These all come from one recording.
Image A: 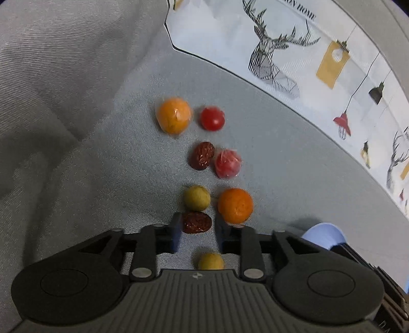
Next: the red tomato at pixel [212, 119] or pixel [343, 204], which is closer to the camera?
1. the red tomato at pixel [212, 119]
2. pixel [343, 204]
1
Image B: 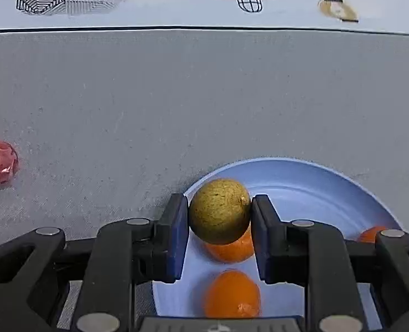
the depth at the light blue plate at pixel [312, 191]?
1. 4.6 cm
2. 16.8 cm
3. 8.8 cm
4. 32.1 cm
4
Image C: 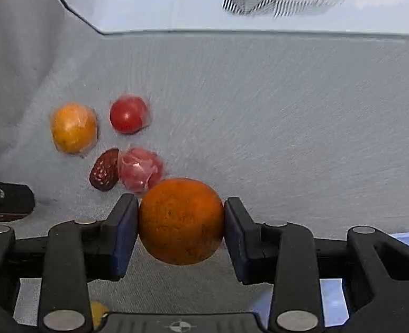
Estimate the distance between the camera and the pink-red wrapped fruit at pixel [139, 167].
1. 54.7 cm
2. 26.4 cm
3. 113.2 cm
2
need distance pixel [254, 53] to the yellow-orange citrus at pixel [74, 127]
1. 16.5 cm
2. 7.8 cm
1
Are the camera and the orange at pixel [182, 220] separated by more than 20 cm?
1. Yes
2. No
2
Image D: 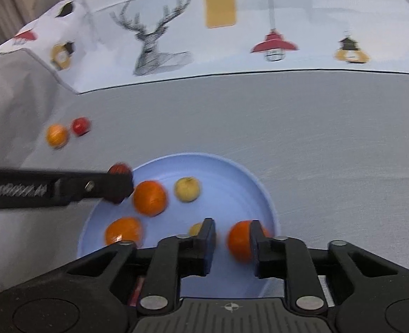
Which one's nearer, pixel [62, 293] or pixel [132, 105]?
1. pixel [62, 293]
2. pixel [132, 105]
1
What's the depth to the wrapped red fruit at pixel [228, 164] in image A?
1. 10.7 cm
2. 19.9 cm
2
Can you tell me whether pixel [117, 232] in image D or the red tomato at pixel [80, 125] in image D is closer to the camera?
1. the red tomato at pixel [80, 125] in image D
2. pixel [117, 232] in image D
2
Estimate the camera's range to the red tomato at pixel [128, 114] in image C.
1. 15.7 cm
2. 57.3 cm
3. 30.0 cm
3
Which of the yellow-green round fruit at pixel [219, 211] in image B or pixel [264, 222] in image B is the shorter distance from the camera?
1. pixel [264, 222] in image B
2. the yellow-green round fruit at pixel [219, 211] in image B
1
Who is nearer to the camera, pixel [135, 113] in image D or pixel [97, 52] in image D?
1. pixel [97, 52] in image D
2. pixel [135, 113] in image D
2
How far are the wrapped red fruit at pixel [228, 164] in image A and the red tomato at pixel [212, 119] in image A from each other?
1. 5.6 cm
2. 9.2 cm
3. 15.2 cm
1
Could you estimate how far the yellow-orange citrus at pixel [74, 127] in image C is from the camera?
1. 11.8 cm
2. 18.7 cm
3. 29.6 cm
3
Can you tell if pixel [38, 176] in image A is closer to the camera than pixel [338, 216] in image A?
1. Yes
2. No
1
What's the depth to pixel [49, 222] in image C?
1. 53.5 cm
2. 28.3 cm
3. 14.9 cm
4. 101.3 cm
2
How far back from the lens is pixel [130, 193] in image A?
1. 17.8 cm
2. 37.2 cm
1
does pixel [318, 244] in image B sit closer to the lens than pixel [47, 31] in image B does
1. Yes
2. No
1
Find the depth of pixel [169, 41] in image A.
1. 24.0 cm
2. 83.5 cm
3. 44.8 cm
1
